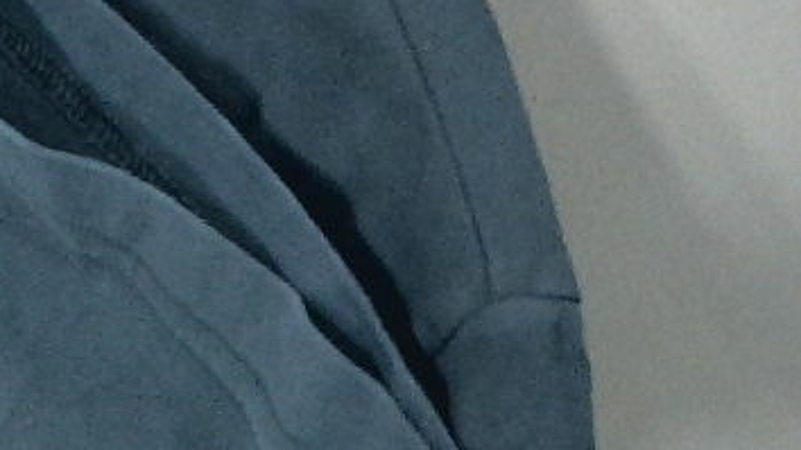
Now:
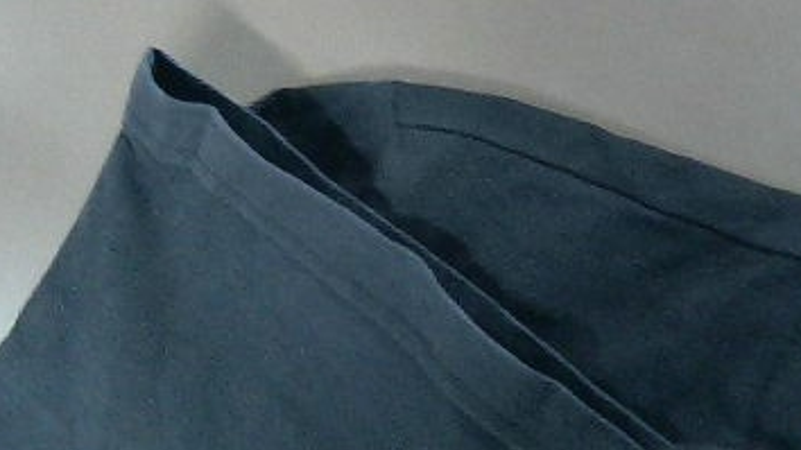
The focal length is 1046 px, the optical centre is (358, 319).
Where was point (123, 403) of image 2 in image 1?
out of view
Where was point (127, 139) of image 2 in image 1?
out of view
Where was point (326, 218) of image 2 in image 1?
out of view
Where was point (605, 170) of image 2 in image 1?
out of view
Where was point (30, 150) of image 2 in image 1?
out of view
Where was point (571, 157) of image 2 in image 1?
out of view
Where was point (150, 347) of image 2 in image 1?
out of view
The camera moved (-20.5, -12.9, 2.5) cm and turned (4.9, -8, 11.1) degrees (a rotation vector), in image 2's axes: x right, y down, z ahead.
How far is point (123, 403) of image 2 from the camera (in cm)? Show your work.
In image 1: out of view, so can't triangulate
Estimated depth: about 31.4 cm
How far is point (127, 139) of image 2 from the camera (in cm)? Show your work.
In image 1: out of view, so can't triangulate
Estimated depth: about 32.1 cm
